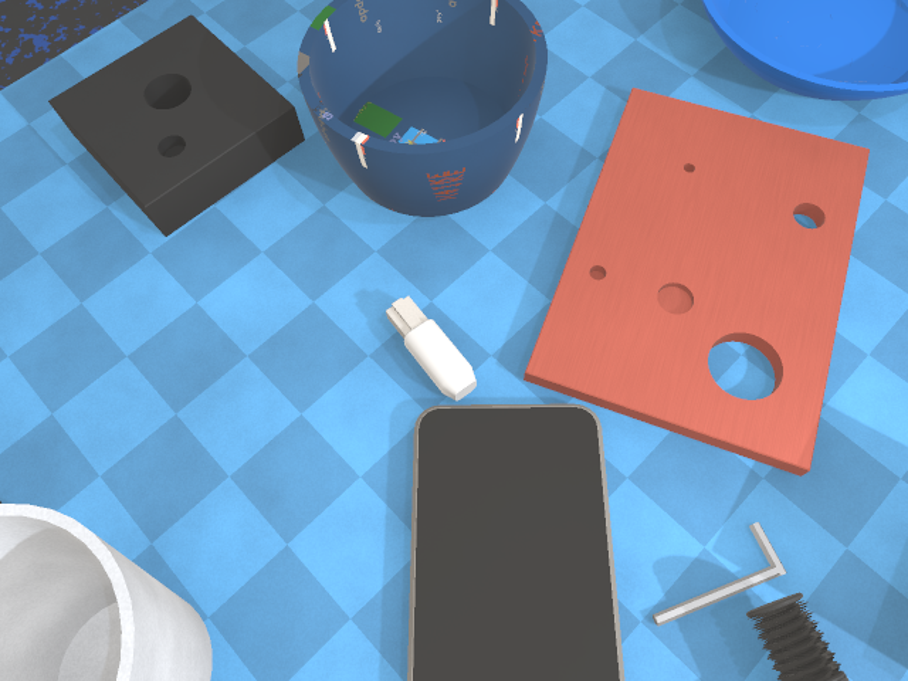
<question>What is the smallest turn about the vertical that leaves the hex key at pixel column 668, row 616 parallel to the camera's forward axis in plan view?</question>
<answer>73°</answer>
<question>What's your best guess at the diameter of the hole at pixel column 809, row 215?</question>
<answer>1.3cm</answer>
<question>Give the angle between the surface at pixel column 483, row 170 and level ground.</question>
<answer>81°</answer>
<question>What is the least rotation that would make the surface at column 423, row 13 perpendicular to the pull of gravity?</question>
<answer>82°</answer>
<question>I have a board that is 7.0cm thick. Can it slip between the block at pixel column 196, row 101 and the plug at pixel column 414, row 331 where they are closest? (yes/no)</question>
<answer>yes</answer>
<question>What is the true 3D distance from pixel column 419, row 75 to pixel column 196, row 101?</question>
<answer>10.6cm</answer>
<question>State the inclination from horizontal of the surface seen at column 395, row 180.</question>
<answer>82°</answer>
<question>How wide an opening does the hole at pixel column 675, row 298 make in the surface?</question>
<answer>1.5cm</answer>
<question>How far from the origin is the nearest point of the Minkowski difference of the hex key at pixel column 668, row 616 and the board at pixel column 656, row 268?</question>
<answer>2.3cm</answer>
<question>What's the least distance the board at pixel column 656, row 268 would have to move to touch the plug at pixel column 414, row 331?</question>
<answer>1.9cm</answer>
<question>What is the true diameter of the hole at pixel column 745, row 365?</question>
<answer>2.9cm</answer>
